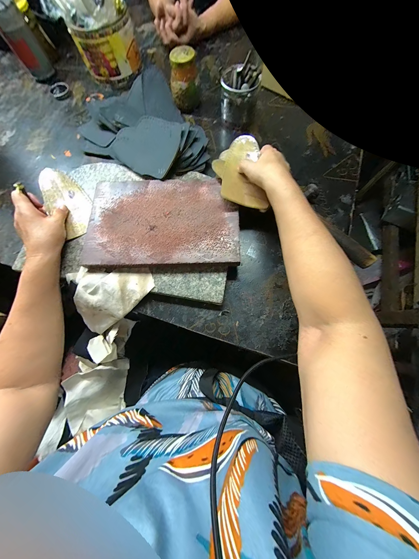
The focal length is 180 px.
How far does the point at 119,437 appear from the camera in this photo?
0.690 feet

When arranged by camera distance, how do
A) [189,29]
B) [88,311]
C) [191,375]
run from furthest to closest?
[189,29] > [191,375] > [88,311]

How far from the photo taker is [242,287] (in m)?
0.34

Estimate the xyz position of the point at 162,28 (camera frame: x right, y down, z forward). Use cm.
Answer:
(-12.9, -68.9, 50.0)

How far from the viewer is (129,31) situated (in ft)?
1.46

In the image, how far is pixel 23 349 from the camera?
0.890 ft

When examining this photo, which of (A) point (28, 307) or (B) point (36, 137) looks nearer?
(A) point (28, 307)

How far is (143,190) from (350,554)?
46.0cm

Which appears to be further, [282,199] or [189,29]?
[189,29]

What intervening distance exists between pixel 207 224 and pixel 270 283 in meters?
0.16

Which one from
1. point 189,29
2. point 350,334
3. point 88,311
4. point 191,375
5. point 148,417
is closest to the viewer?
point 350,334

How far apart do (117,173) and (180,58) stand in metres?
0.28

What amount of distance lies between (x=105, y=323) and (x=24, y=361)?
4.61 inches

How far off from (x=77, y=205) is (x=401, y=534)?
546 mm

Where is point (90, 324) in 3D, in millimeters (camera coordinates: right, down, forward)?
(-245, 92, 376)

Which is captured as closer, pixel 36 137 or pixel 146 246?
pixel 146 246

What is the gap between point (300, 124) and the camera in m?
0.44

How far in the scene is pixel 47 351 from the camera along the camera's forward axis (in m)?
0.29

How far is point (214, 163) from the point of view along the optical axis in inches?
14.08

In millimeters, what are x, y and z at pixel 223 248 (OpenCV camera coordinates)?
(25, -54, 317)

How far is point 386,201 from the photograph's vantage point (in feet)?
3.18

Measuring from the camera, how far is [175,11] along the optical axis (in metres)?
0.47

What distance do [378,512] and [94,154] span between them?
0.67m
